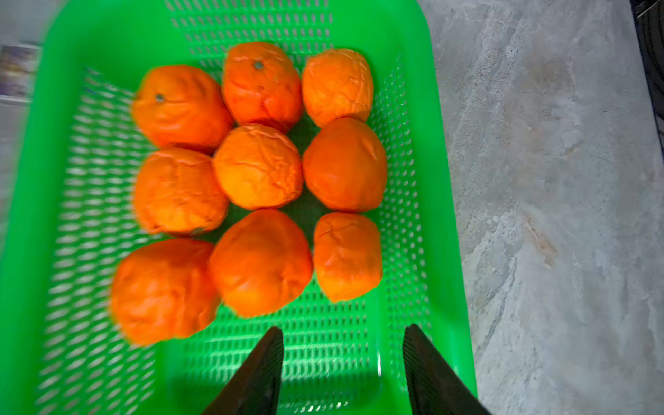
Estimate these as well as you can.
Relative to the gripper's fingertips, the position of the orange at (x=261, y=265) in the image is higher.
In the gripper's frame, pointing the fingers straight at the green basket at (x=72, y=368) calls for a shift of 18.0 cm to the left and 7.4 cm down.
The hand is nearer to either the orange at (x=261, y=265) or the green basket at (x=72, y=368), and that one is the orange.
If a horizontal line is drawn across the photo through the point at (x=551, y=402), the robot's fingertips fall above it.
